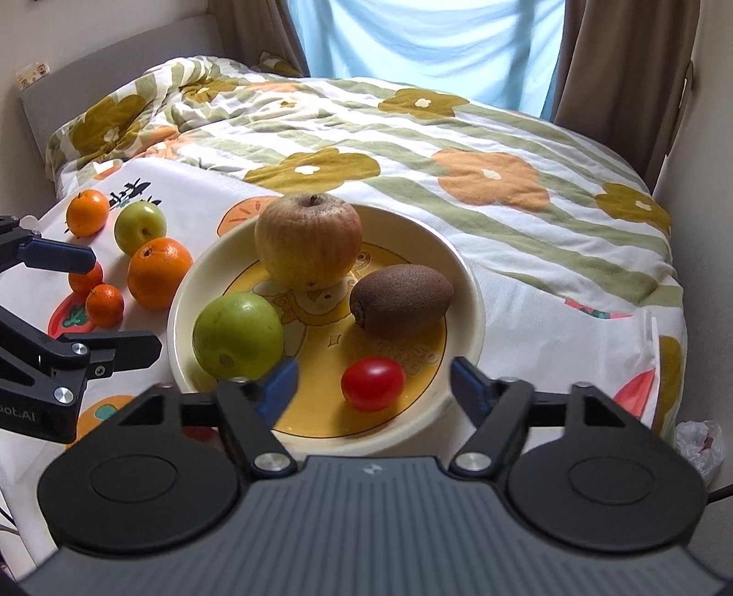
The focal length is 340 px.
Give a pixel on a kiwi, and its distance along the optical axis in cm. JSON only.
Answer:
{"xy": [401, 295], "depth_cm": 19.7}

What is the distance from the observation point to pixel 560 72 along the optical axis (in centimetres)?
96.3

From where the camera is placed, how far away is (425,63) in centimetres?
126.7

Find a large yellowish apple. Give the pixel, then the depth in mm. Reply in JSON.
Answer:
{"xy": [308, 245], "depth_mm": 203}

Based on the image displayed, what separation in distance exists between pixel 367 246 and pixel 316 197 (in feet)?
0.21

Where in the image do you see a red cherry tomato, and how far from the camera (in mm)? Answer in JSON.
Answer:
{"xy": [374, 384], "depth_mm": 167}

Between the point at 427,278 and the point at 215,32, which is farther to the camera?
the point at 215,32

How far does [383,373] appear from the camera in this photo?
6.70 inches

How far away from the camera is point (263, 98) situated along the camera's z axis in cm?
102.2

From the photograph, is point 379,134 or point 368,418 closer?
point 368,418

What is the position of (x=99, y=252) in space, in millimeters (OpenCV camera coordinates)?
(-296, -31, 285)

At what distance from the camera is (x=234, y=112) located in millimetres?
1010

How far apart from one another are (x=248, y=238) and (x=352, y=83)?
1127 millimetres

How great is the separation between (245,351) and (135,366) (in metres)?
0.06

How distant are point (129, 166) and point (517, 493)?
592 millimetres

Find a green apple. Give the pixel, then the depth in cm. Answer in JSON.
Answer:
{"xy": [237, 334], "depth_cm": 16.6}

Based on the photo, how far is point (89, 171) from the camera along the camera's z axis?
75.0 cm

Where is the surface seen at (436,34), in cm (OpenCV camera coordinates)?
(28.2, -104.9, 115.5)

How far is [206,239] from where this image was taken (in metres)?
0.29

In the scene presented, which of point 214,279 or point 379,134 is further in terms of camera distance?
point 379,134

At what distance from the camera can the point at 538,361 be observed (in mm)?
209

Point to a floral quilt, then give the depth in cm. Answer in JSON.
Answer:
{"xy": [412, 137], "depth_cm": 83.6}
